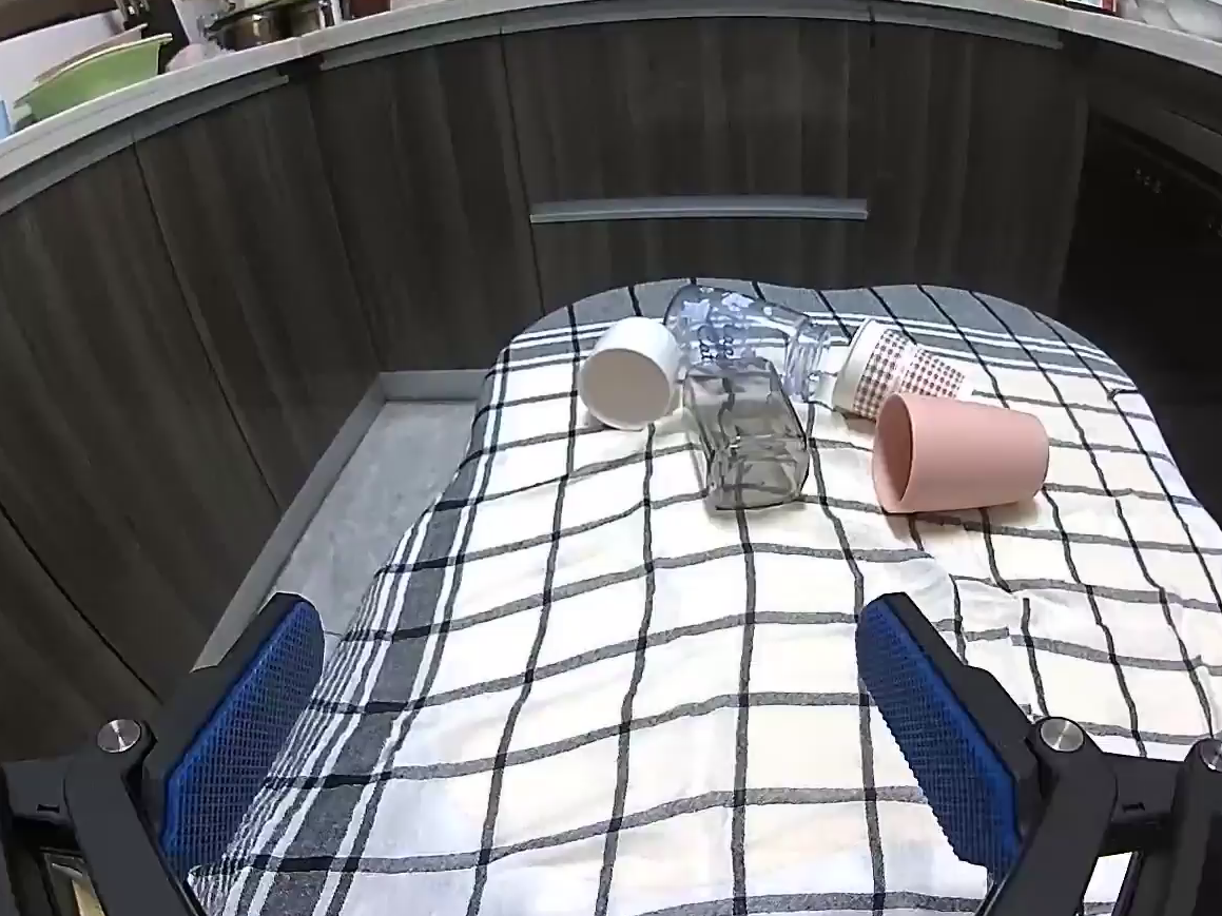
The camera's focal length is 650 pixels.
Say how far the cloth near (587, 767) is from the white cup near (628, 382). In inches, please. Approximately 10.3 in.
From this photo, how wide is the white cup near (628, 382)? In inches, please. Approximately 2.6 in.
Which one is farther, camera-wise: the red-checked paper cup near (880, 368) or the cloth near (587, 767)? The red-checked paper cup.
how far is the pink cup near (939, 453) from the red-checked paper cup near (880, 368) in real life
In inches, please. Approximately 3.8 in.
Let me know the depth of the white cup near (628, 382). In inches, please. Approximately 17.8 in.
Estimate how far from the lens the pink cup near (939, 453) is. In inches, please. Approximately 13.2 in.
